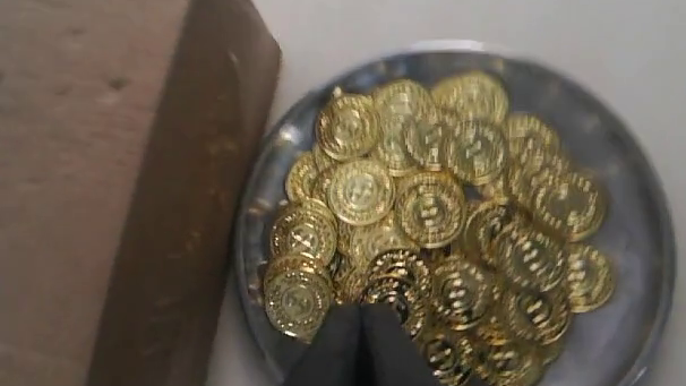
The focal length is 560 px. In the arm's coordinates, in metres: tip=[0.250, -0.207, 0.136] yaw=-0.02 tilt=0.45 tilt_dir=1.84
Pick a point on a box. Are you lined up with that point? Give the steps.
Box: at (103, 200)
Going straight down, the gripper lands at: (404, 287)
Gap right in the image ≈ -0.095 m
Gap up in the image ≈ 0.035 m
Image right, in the arm's axes = (cos(yaw), sin(yaw)) = (cos(-0.02), sin(-0.02)) = (1.000, -0.020)
Image up, in the arm's axes = (-sin(yaw), cos(yaw)) = (0.020, 1.000)
Move = gap right * image right + gap up * image up = -0.095 * (1.000, -0.020) + 0.035 * (0.020, 1.000) = (-0.094, 0.037) m
Goal = tip + move = (0.250, -0.207) + (-0.094, 0.037) = (0.156, -0.170) m
Distance to move = sqrt((-0.094)^2 + 0.037^2) = 0.101 m
Lined up (within 0.02 m)? 0.101 >= 0.02, so no
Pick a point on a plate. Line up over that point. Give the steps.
Plate: at (635, 290)
Going straight down, the gripper lands at: (404, 287)
Gap right in the image ≈ 0.103 m
Gap up in the image ≈ 0.000 m
Image right, in the arm's axes = (cos(yaw), sin(yaw)) = (cos(-0.02), sin(-0.02)) = (1.000, -0.020)
Image up, in the arm's axes = (-sin(yaw), cos(yaw)) = (0.020, 1.000)
Move = gap right * image right + gap up * image up = 0.103 * (1.000, -0.020) + 0.000 * (0.020, 1.000) = (0.103, -0.002) m
Goal = tip + move = (0.250, -0.207) + (0.103, -0.002) = (0.353, -0.209) m
Distance to move = sqrt(0.103^2 + (-0.002)^2) = 0.103 m
Already lined up (within 0.02 m)? 0.103 >= 0.02, so no
